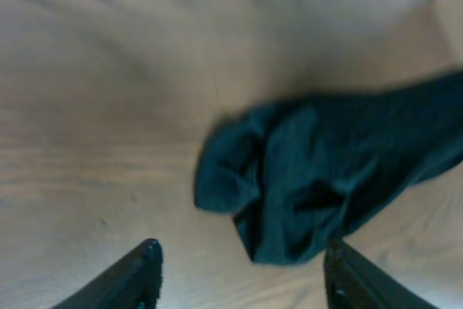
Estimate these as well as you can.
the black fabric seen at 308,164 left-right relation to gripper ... right
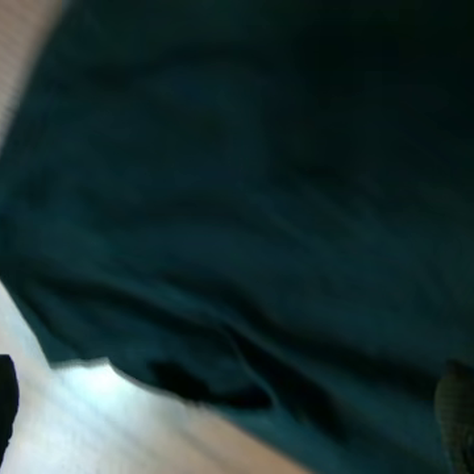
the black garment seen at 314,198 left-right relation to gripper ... right
